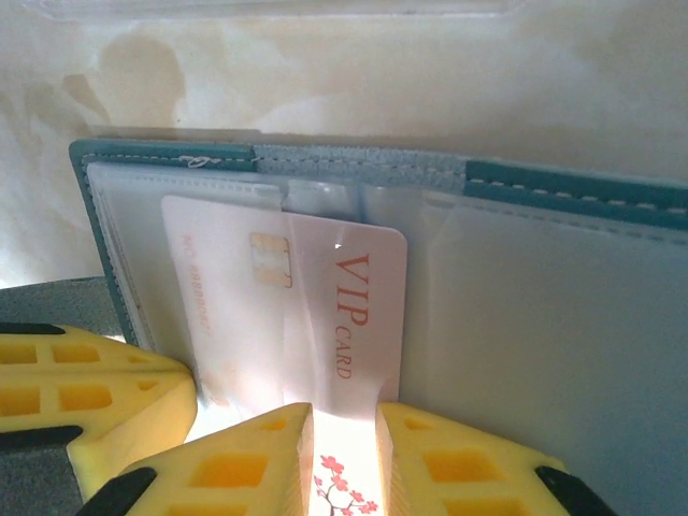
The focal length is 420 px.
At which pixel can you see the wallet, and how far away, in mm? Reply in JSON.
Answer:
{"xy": [559, 188], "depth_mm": 63}

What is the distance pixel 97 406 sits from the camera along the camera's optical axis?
95mm

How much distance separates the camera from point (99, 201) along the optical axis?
0.10 metres

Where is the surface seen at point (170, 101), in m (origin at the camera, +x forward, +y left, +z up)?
(0.090, 0.037, 0.035)

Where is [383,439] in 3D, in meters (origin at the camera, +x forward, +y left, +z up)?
(0.085, -0.008, -0.035)

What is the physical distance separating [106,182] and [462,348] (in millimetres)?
88

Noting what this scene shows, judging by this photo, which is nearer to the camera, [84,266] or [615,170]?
[615,170]

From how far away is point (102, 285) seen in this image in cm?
12.8

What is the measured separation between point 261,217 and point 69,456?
0.06 meters

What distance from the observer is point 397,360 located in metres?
0.09

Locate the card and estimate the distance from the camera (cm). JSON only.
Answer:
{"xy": [313, 312], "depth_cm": 8.7}

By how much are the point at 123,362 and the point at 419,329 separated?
0.08 meters

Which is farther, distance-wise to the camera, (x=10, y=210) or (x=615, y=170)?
(x=10, y=210)

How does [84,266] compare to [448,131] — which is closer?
[448,131]

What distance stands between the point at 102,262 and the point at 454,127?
3.89 inches

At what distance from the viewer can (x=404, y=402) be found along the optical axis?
0.09 metres

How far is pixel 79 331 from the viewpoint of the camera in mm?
114

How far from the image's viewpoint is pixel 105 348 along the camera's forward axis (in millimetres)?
111

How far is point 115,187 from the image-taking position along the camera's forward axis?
9.8 centimetres
